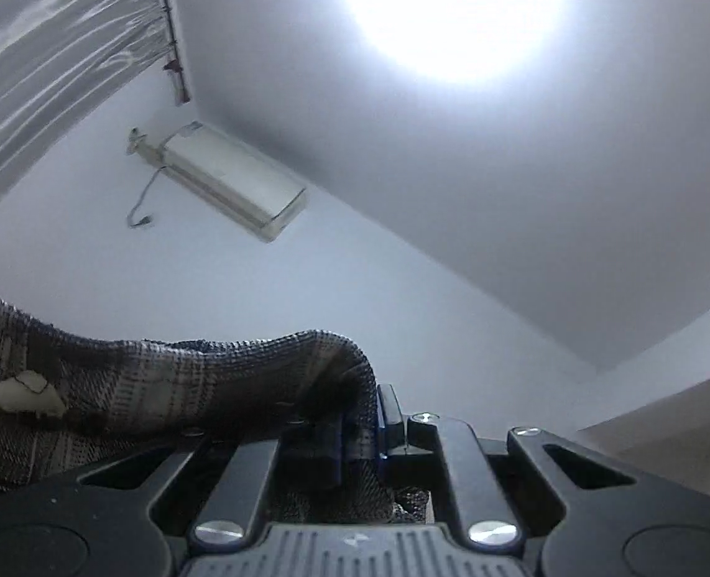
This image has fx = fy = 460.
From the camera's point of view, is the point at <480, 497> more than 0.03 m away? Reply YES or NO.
YES
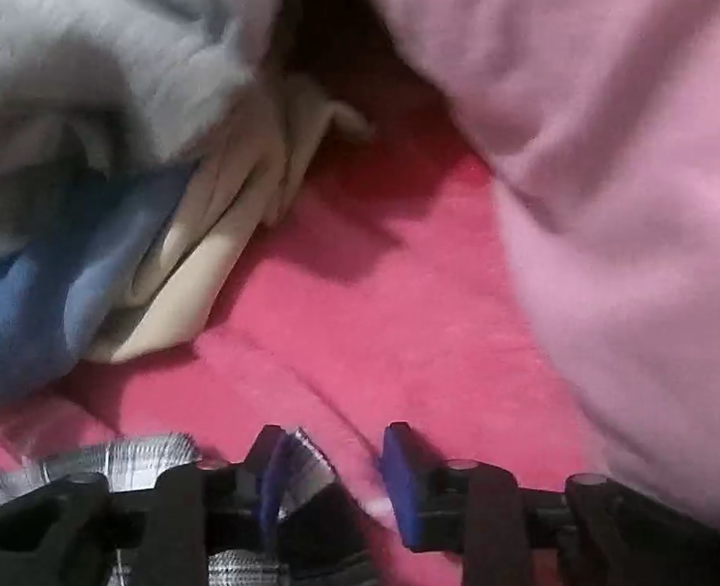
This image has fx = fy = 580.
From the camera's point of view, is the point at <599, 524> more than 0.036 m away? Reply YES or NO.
YES
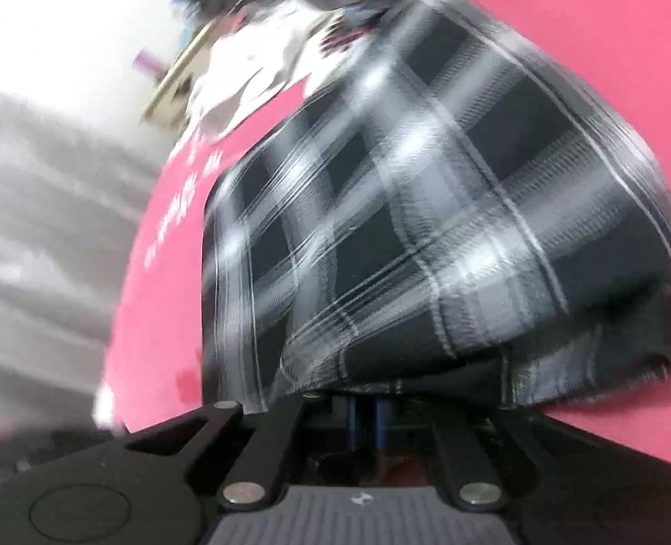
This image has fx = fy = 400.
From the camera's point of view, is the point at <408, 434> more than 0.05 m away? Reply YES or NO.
YES
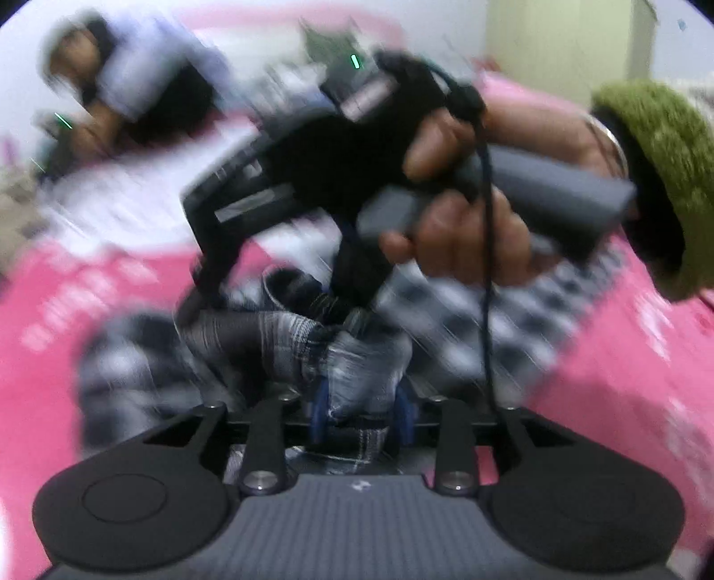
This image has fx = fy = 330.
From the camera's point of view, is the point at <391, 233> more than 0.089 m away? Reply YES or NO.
YES
